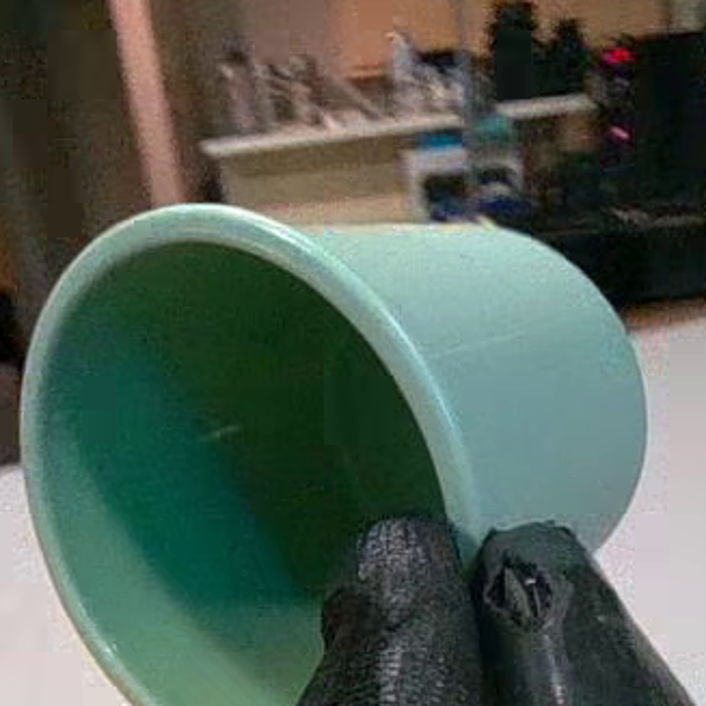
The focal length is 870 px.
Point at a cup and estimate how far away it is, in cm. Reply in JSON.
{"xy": [251, 387], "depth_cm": 16.5}
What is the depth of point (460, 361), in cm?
10.3
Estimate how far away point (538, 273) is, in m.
0.137
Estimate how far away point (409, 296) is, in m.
0.103
